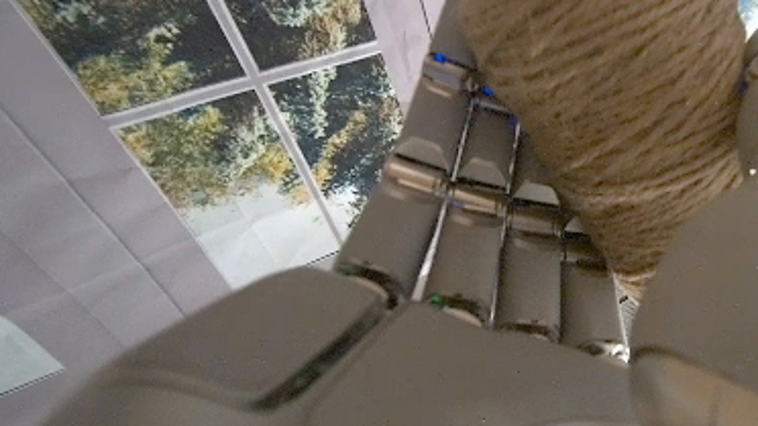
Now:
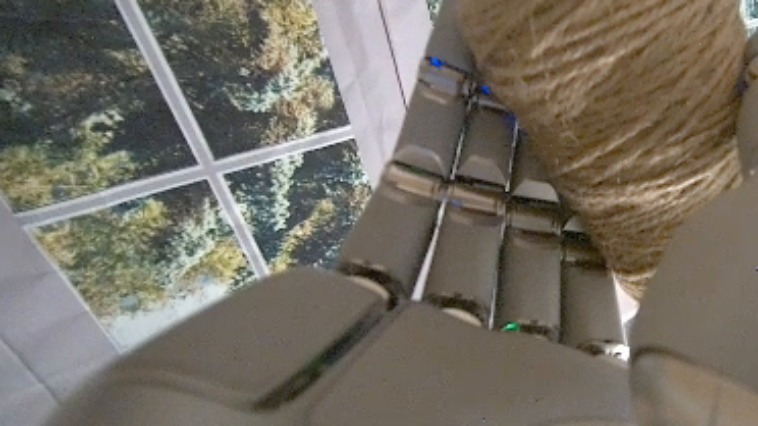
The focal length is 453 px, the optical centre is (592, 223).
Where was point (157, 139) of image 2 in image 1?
[210, 51]
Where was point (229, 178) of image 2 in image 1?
[273, 88]
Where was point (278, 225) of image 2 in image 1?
[317, 133]
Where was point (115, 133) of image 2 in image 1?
[174, 45]
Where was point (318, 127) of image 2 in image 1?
[348, 41]
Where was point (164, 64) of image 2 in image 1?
out of view
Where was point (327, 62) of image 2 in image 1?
out of view
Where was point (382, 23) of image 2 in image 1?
out of view
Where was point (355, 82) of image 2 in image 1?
out of view
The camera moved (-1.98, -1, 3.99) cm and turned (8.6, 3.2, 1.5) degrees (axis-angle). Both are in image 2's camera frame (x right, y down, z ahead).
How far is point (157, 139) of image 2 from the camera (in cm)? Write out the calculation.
In image 1: (210, 51)
Lens distortion: small, but non-square pixels can throw off triangulation
Depth by eye ≈ 36.7 cm
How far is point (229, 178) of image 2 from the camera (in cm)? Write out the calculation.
In image 1: (273, 88)
Lens distortion: small, but non-square pixels can throw off triangulation
Depth by eye ≈ 40.5 cm
